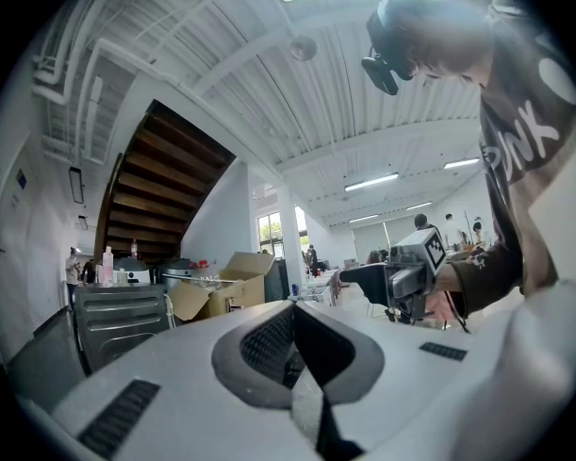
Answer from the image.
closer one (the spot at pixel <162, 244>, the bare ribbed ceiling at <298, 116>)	The bare ribbed ceiling at <298, 116>.
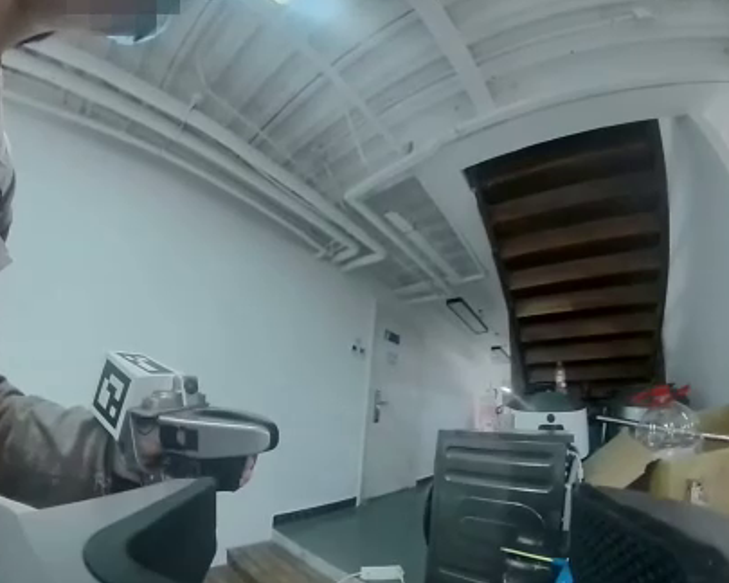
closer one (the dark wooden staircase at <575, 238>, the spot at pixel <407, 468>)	The dark wooden staircase at <575, 238>.
